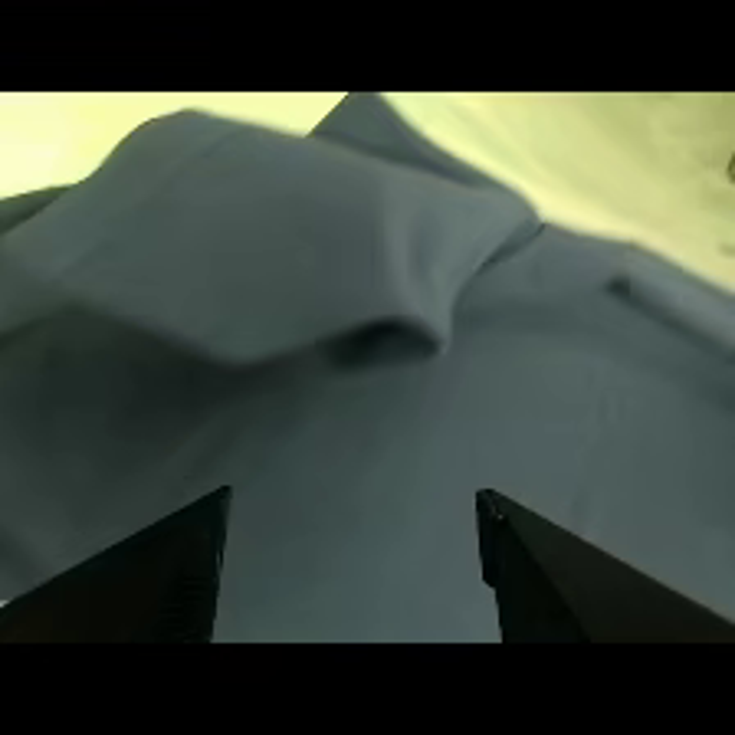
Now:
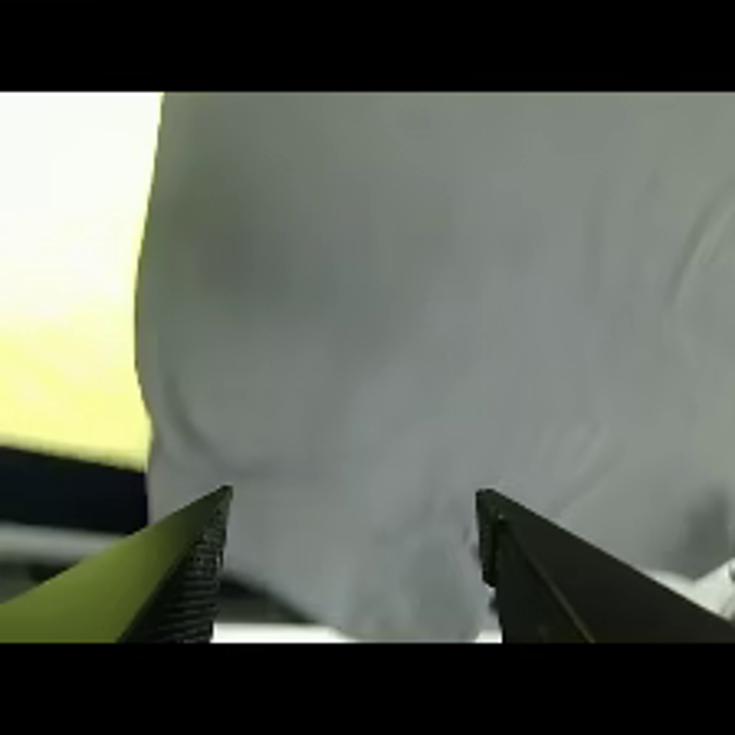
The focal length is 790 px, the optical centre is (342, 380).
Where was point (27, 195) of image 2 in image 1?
out of view
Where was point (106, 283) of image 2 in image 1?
out of view
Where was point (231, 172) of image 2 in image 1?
out of view
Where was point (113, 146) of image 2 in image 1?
out of view
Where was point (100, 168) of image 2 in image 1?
out of view
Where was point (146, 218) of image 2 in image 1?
out of view
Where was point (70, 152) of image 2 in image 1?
out of view
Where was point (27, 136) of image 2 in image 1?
out of view
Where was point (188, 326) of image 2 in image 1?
out of view
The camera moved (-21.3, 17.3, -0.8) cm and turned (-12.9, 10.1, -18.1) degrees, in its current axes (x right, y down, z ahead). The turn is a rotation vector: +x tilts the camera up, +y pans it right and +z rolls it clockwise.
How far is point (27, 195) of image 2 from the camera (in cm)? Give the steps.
Match in image 1: out of view, so can't triangulate
Depth ≈ 24.6 cm
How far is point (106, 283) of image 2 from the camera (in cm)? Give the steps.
Match in image 1: out of view, so can't triangulate
Depth ≈ 27.4 cm
